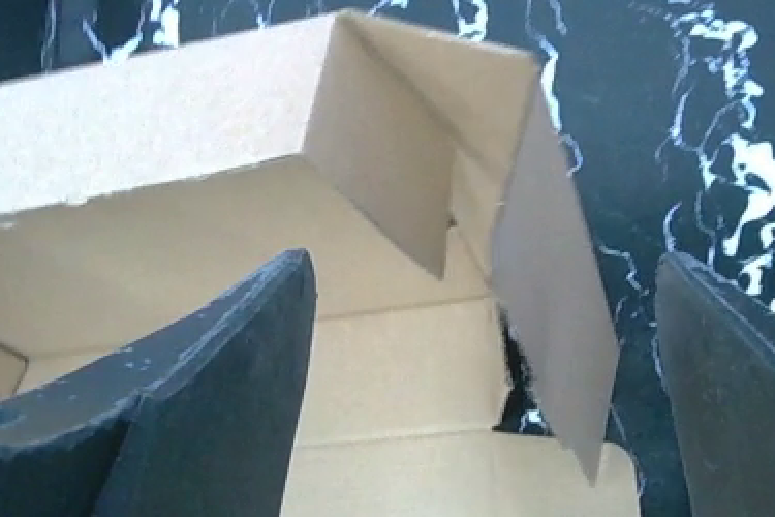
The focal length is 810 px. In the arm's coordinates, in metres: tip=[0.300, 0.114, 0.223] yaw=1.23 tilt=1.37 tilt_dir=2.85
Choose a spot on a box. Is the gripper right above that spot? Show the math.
Box: at (81, 203)
Going straight down, the gripper lands at: (626, 449)
Offset right in the image ≈ -0.115 m
Offset up in the image ≈ 0.039 m
Image right, in the arm's axes = (cos(yaw), sin(yaw)) = (cos(1.23), sin(1.23)) = (0.334, 0.942)
Image up, in the arm's axes = (-sin(yaw), cos(yaw)) = (-0.942, 0.334)
Move = offset right × image right + offset up × image up = -0.115 × (0.334, 0.942) + 0.039 × (-0.942, 0.334) = (-0.075, -0.095) m
Goal = tip + move = (0.300, 0.114) + (-0.075, -0.095) = (0.225, 0.019) m
Length of the move = √((-0.075)² + (-0.095)²) = 0.121 m
Lined up (within 0.02 m)? 0.121 ≥ 0.02, so no
